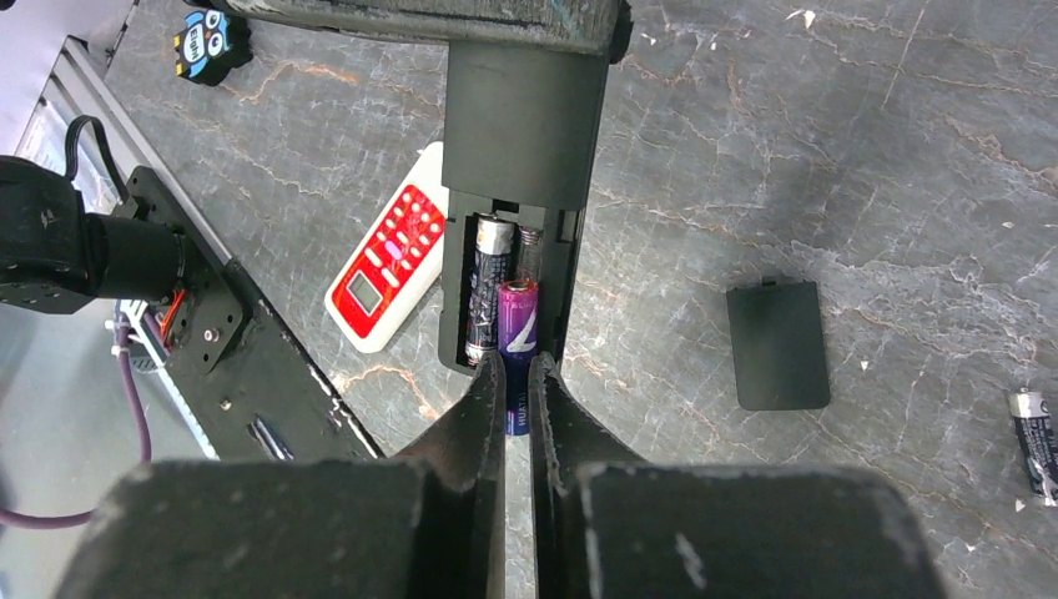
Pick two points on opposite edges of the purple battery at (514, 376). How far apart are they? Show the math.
Physical size ≈ 4.1 cm
Opposite edges: (512, 434), (519, 281)
Size in pixels = √((519 − 512)² + (434 − 281)²) = 153 px
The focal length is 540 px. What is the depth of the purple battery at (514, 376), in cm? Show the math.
Distance from the camera = focal length × physical size ÷ size in pixels = 540 × 4.1 ÷ 153 = 14.5 cm
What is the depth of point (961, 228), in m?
0.218
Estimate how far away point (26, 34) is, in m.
0.528
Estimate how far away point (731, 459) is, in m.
0.253
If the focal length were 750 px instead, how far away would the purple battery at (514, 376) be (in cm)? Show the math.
Distance from the camera = focal length × physical size ÷ size in pixels = 750 × 4.1 ÷ 153 = 20.1 cm
